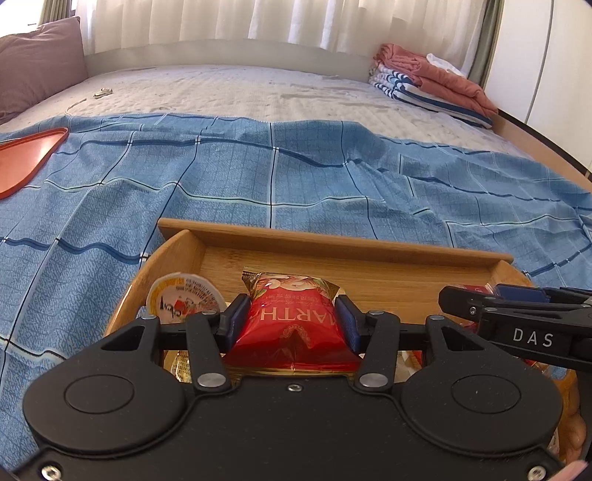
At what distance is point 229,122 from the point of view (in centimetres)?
45.0

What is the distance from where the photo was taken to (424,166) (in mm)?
391

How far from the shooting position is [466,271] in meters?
0.24

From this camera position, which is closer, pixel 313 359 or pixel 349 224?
pixel 313 359

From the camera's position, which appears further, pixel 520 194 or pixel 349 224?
pixel 520 194

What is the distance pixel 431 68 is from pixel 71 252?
1222mm

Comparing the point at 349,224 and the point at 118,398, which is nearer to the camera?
the point at 118,398

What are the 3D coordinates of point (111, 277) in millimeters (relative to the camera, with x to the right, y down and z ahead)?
(-140, 34, 175)

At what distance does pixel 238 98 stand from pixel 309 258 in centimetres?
57.1

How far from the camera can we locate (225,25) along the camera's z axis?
38.92 inches

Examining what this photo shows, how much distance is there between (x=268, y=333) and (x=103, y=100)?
83.2cm

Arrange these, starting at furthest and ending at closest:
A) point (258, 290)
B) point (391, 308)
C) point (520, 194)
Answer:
point (520, 194) > point (391, 308) > point (258, 290)

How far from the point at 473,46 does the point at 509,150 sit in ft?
2.71

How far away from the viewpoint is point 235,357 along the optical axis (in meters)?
0.10

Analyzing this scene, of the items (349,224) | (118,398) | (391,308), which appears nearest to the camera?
(118,398)

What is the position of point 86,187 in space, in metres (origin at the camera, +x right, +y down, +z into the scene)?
(-0.243, -0.054, 0.251)

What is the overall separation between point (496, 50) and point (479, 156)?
100.9cm

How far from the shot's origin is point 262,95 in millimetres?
686

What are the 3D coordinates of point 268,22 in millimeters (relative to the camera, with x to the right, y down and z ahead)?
(-122, -973, 1001)

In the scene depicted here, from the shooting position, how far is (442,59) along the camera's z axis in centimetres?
109.1

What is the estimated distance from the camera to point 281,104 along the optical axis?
2.069 feet

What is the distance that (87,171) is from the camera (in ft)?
0.90

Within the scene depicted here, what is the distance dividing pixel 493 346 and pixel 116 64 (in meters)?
1.62
